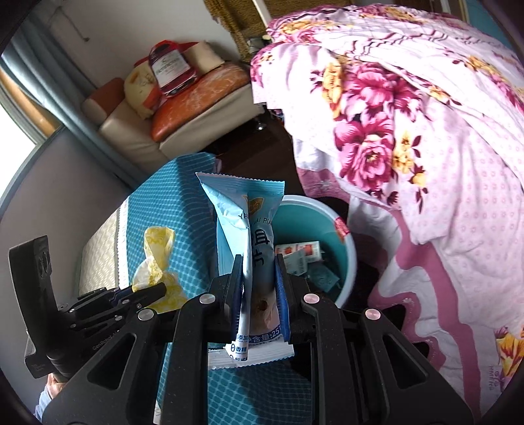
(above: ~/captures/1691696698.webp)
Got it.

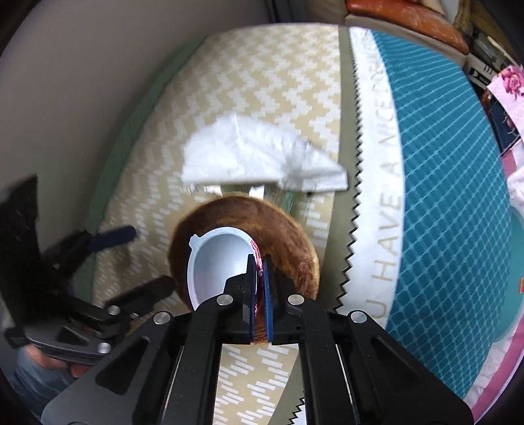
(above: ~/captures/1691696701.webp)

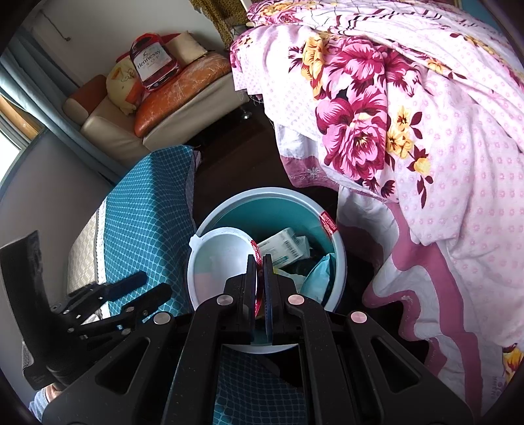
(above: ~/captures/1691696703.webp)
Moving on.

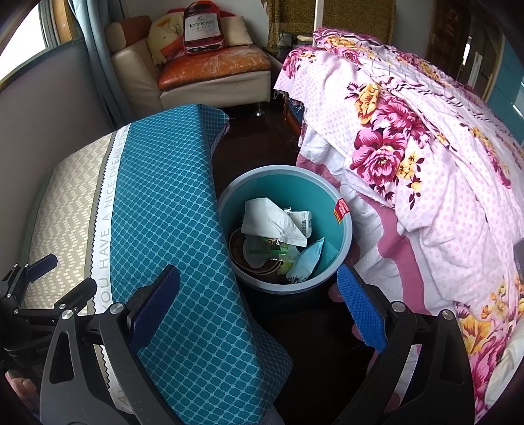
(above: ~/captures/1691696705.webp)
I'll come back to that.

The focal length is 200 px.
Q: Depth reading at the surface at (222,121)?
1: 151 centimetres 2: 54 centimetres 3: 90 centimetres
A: 2: 54 centimetres
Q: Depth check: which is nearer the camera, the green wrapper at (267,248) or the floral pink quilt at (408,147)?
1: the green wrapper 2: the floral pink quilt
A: 2: the floral pink quilt
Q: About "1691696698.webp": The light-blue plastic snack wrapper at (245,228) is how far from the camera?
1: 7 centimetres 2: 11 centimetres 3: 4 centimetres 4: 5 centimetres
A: 2: 11 centimetres
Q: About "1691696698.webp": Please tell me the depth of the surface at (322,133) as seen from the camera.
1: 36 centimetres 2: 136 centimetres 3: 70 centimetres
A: 1: 36 centimetres
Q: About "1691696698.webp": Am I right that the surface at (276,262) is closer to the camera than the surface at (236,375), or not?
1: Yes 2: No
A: 1: Yes
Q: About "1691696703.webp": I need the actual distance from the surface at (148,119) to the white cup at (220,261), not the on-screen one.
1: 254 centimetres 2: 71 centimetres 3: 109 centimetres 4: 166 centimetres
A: 3: 109 centimetres
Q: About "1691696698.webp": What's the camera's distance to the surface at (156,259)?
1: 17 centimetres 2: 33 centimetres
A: 1: 17 centimetres
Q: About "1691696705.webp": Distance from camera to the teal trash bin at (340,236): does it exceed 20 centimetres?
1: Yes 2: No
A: 1: Yes
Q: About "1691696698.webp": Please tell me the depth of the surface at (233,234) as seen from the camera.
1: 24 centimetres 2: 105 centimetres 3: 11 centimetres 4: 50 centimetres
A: 3: 11 centimetres
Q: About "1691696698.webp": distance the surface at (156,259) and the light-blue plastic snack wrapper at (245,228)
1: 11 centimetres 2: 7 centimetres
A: 1: 11 centimetres
